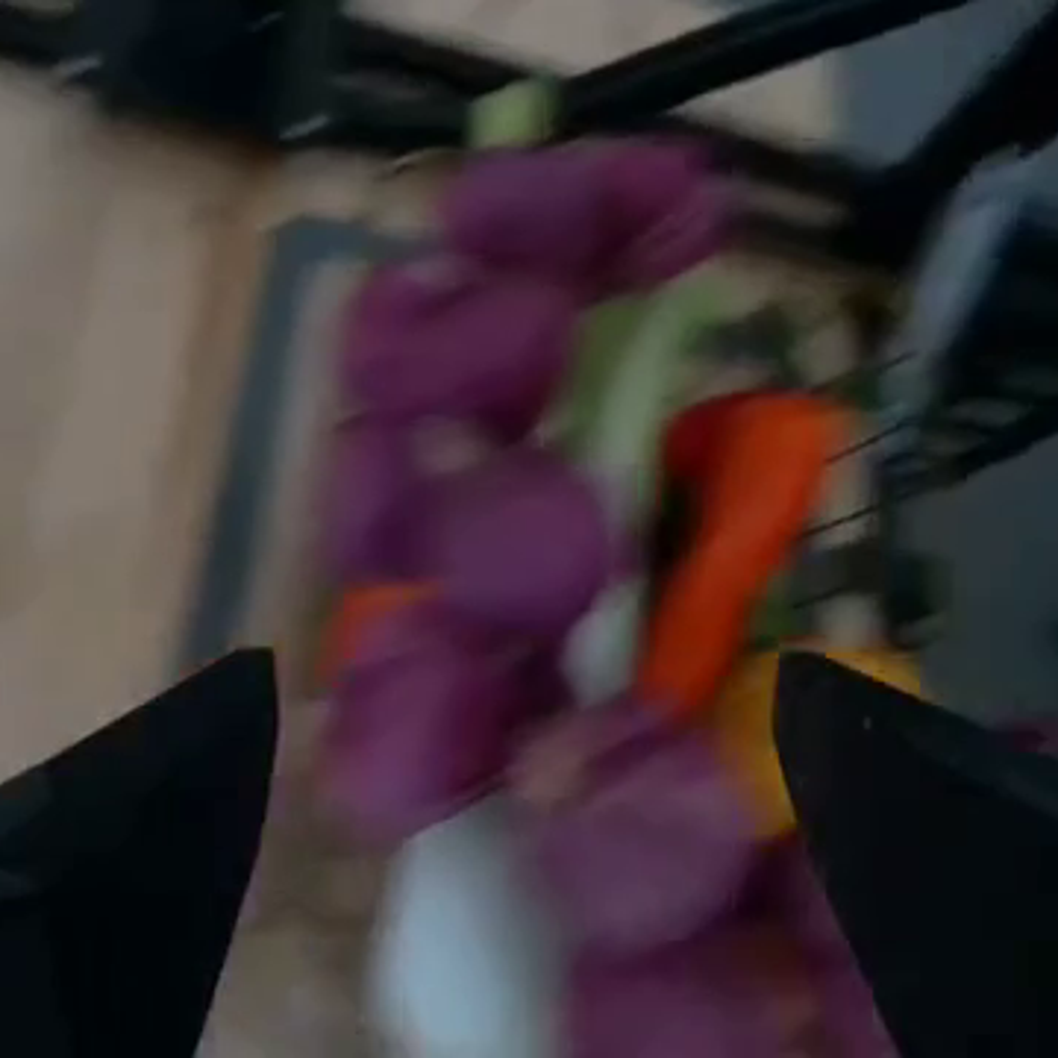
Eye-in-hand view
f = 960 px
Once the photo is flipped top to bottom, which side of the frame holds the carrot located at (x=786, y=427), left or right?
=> right
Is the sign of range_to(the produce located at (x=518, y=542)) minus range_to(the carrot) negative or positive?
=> negative
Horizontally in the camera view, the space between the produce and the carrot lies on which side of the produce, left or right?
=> right
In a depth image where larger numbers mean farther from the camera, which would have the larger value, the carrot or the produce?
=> the carrot
